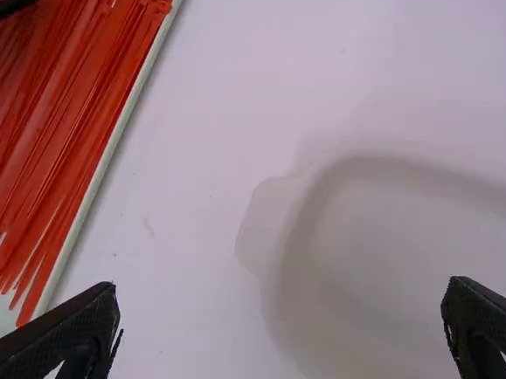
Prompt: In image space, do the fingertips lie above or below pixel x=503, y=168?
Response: below

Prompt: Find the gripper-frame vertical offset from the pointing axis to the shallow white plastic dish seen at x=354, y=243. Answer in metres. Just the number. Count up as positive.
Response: -0.071

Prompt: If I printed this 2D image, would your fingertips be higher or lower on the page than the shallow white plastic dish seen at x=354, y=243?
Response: lower

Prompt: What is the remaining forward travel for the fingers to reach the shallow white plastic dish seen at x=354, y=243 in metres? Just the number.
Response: 0.118

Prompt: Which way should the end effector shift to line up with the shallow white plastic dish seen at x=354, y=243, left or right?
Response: right

